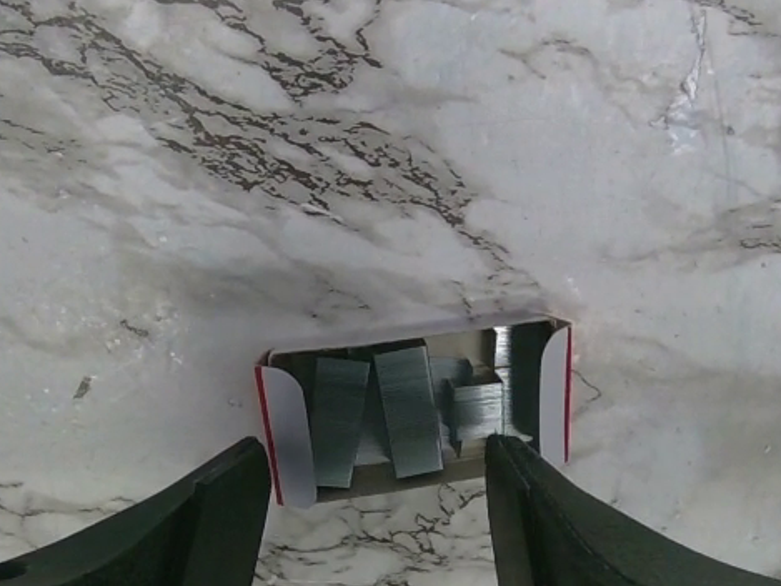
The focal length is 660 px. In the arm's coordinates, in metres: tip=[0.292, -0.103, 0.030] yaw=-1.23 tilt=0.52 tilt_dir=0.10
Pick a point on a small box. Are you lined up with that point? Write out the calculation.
Small box: at (522, 352)
Where the gripper would land: (371, 428)
Offset right in the picture ≈ 0.038 m
Offset up in the picture ≈ 0.017 m
Picture right, in the arm's axes = (cos(yaw), sin(yaw)) = (cos(-1.23), sin(-1.23)) = (0.334, -0.942)
Picture up, in the arm's axes = (-sin(yaw), cos(yaw)) = (0.942, 0.334)
Move = offset right × picture right + offset up × picture up = 0.038 × (0.334, -0.942) + 0.017 × (0.942, 0.334) = (0.029, -0.030) m
New position = tip + move = (0.292, -0.103) + (0.029, -0.030) = (0.321, -0.133) m
Length of the move = √(0.029² + (-0.030)²) = 0.042 m
Lined up (within 0.02 m)? 0.042 ≥ 0.02, so no
